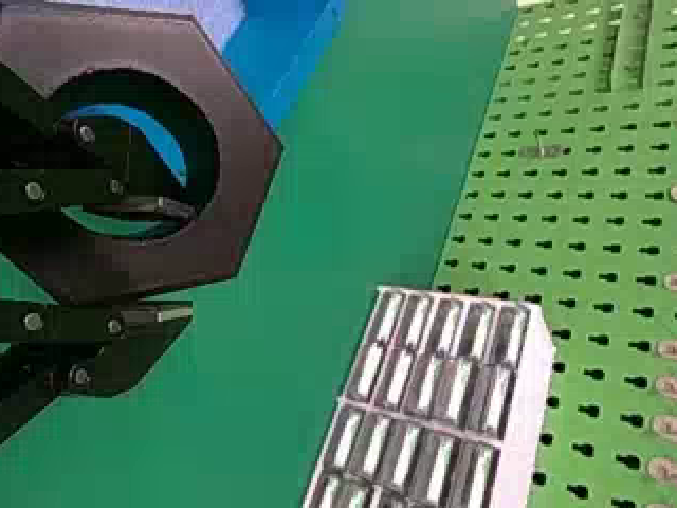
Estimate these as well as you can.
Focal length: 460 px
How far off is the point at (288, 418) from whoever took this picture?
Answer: 0.52 m.
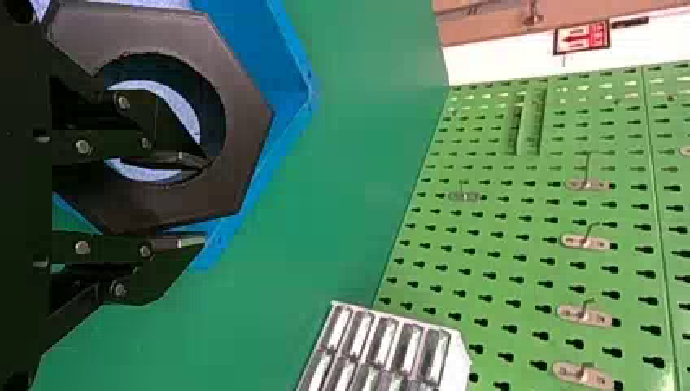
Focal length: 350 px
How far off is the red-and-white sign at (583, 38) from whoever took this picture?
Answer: 1.25 m.
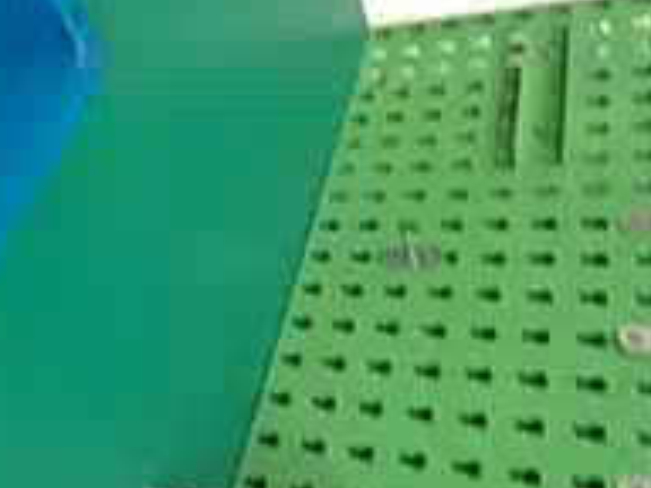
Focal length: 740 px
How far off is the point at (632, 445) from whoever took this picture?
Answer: 0.69 m.
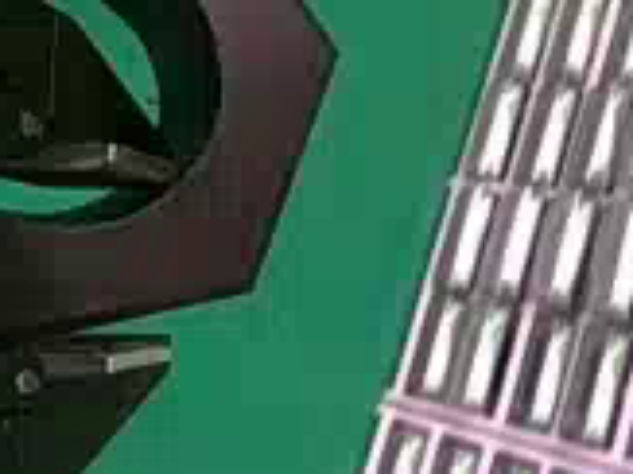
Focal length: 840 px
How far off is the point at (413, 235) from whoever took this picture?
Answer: 0.59 m.
